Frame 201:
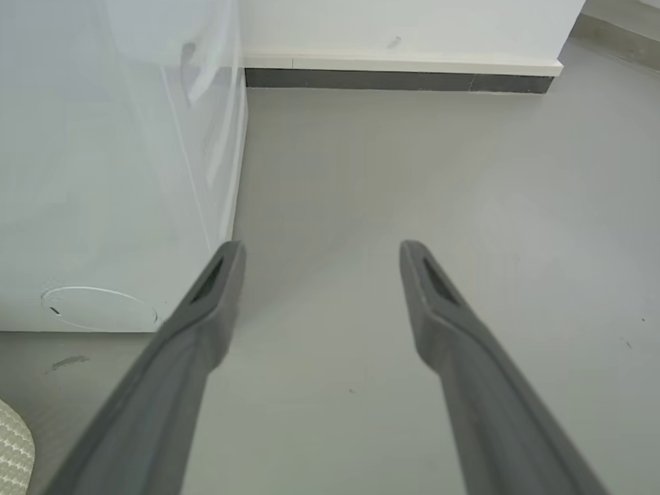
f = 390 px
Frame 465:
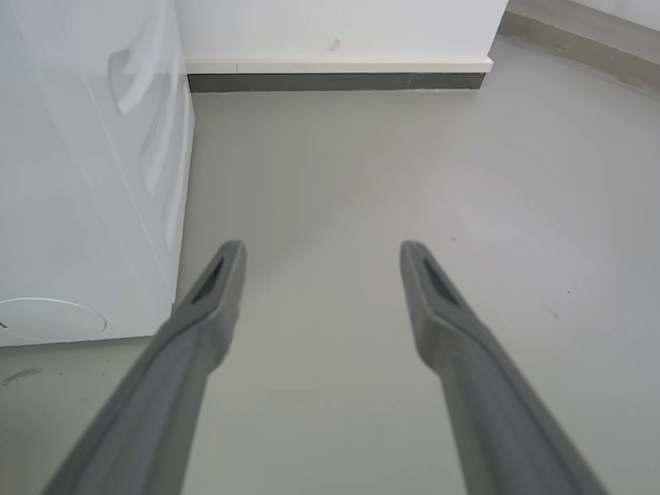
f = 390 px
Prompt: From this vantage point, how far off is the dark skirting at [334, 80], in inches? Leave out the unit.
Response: 34.3

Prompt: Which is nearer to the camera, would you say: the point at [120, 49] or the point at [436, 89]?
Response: point at [120, 49]

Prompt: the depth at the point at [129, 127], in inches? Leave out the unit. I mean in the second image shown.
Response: 13.8

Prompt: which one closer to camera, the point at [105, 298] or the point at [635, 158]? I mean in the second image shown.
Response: point at [105, 298]

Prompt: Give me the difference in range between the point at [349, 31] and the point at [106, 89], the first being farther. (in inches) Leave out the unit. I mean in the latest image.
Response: 19.6

